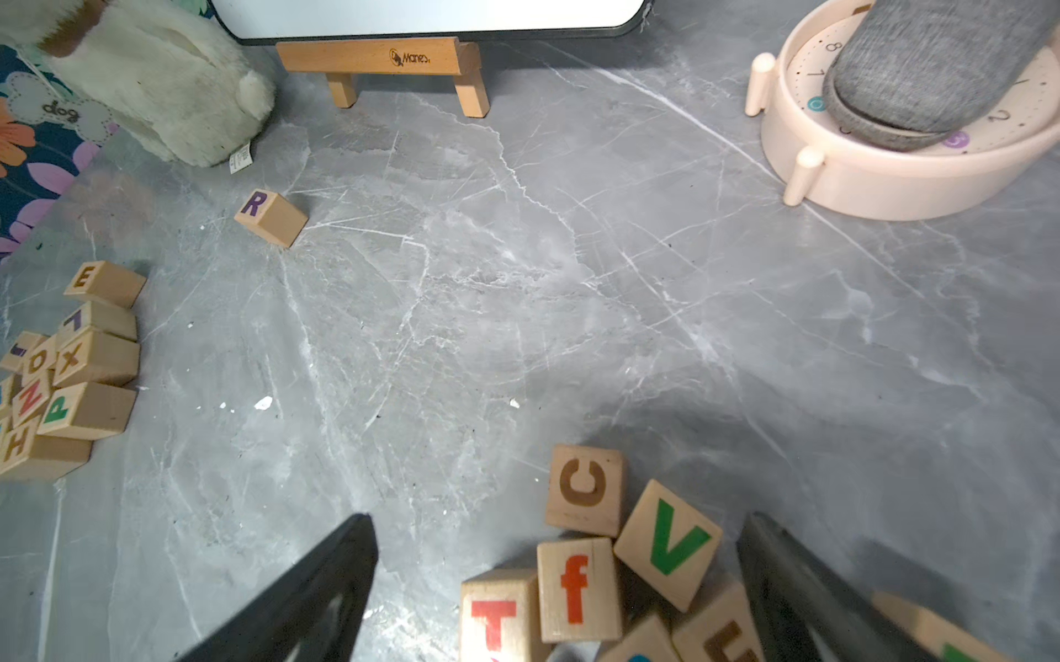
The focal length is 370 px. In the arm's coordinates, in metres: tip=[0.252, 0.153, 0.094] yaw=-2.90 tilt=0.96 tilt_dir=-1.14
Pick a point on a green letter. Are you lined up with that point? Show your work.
Green letter: at (664, 559)
Going straight down, the gripper lands at: (587, 533)
Error right in the image ≈ 0.027 m
Error up in the image ≈ -0.008 m
Image right, in the arm's axes = (cos(yaw), sin(yaw)) = (cos(-2.90), sin(-2.90)) = (-0.971, -0.239)
Image up, in the arm's axes = (-sin(yaw), cos(yaw)) = (0.239, -0.971)
Move = error right × image right + error up × image up = 0.027 × (-0.971, -0.239) + (-0.008) × (0.239, -0.971) = (-0.028, 0.001) m
New position = tip + move = (0.252, 0.153) + (-0.028, 0.001) = (0.224, 0.154) m
Length of the move = √((-0.028)² + 0.001²) = 0.028 m
Lined up (within 0.02 m)? 0.028 ≥ 0.02, so no
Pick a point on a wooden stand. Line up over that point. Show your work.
Wooden stand: at (436, 56)
Going straight down, the gripper lands at: (587, 533)
Error right in the image ≈ -0.090 m
Error up in the image ≈ 0.279 m
Image right, in the arm's axes = (cos(yaw), sin(yaw)) = (cos(-2.90), sin(-2.90)) = (-0.971, -0.239)
Image up, in the arm's axes = (-sin(yaw), cos(yaw)) = (0.239, -0.971)
Move = error right × image right + error up × image up = -0.090 × (-0.971, -0.239) + 0.279 × (0.239, -0.971) = (0.154, -0.249) m
New position = tip + move = (0.252, 0.153) + (0.154, -0.249) = (0.406, -0.096) m
Length of the move = √(0.154² + (-0.249)²) = 0.293 m
Already lined up (within 0.02 m)? 0.293 ≥ 0.02, so no
